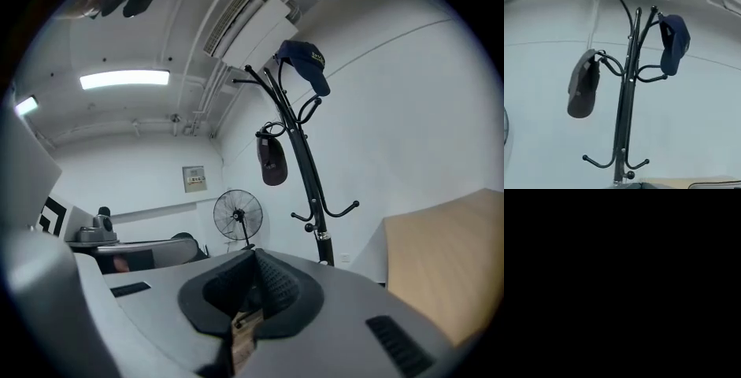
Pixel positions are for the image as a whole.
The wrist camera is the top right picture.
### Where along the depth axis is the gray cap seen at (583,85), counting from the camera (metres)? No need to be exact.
The gray cap seen at (583,85) appears at a camera distance of 0.60 metres.

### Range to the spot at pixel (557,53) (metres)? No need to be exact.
The z-distance from the camera to the spot at pixel (557,53) is 1.62 metres.

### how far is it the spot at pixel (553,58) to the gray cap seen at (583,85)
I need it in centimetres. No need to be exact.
A straight line from the spot at pixel (553,58) to the gray cap seen at (583,85) would be 125 centimetres long.

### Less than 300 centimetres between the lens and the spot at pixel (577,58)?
Yes

